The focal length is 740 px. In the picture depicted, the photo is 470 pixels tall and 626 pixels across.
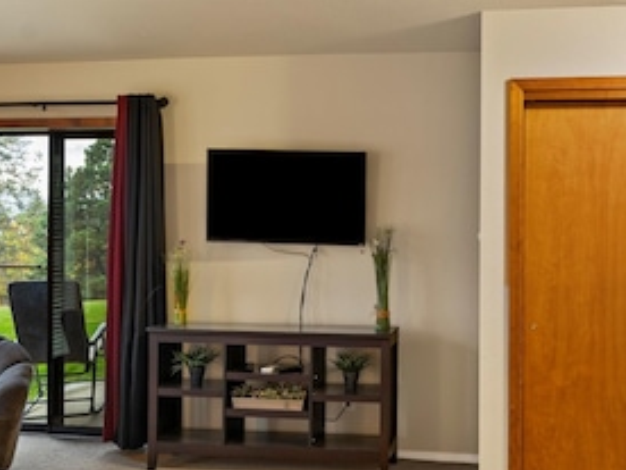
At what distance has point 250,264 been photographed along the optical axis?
474cm

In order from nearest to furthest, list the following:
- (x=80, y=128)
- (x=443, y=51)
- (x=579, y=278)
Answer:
(x=579, y=278), (x=443, y=51), (x=80, y=128)

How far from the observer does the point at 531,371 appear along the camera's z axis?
11.2 ft

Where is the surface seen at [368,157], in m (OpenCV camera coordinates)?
(0.35, -0.46, 4.50)

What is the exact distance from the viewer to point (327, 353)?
4.46 metres

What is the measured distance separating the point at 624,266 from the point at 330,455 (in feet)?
6.25

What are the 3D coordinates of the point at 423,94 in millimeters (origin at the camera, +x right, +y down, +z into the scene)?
(664, -833, 4386)

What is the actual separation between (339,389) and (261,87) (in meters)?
1.89

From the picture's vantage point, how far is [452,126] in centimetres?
433

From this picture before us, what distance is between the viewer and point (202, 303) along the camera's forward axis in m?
4.84

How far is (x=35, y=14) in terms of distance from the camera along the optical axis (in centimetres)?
396

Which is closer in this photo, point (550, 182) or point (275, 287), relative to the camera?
point (550, 182)

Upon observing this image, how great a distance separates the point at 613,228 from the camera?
10.9 ft

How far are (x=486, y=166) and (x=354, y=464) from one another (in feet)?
6.21

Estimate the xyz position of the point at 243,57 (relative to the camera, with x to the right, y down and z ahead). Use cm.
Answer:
(-39, -109, 475)

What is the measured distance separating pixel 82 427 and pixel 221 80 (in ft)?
7.94

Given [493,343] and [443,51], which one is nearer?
[493,343]

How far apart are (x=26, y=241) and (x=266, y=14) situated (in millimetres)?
2471

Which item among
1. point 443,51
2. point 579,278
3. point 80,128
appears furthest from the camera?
point 80,128

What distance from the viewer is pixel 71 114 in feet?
16.8

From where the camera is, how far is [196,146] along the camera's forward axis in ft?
16.0

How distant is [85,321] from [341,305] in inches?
69.0

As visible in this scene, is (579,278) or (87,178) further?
(87,178)
